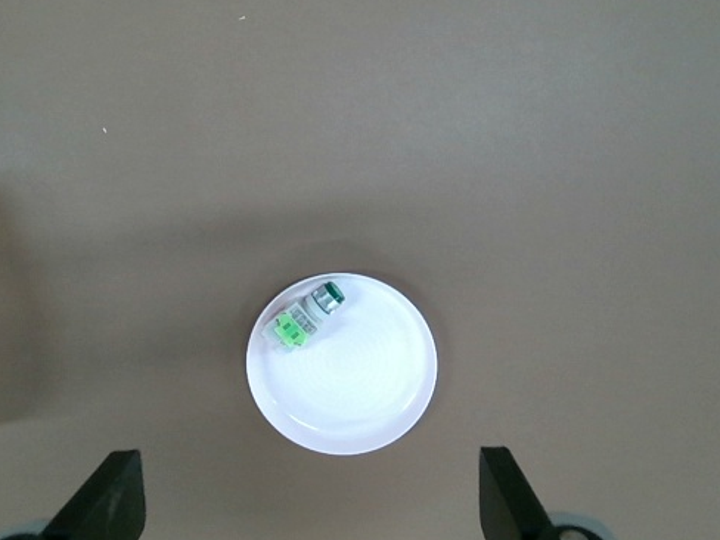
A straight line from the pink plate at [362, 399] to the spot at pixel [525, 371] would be 0.16 m long.
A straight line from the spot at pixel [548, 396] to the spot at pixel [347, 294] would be 0.22 m long.
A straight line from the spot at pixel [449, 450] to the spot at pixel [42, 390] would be 0.42 m long.
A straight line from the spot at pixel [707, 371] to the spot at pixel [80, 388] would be 0.63 m long.
